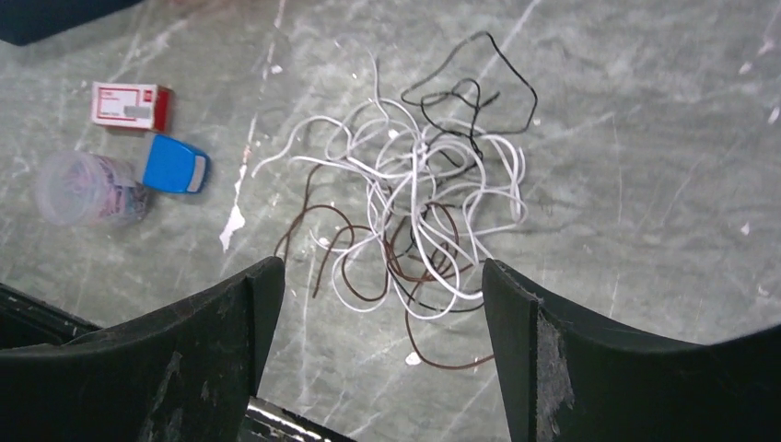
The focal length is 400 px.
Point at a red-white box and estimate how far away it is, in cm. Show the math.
Pixel: (131, 106)
Endpoints: (128, 127), (133, 84)
Size in the image = √((133 - 128)² + (127 - 84)²) = 43 px
True size ≈ 3.6 cm
Depth = focal length × true size / size in the image = 400 × 3.6 / 43 = 33.5 cm
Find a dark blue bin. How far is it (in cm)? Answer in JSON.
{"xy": [33, 18], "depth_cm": 35.6}
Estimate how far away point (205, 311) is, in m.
0.092
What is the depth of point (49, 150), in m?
0.381
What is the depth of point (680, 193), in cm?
23.9
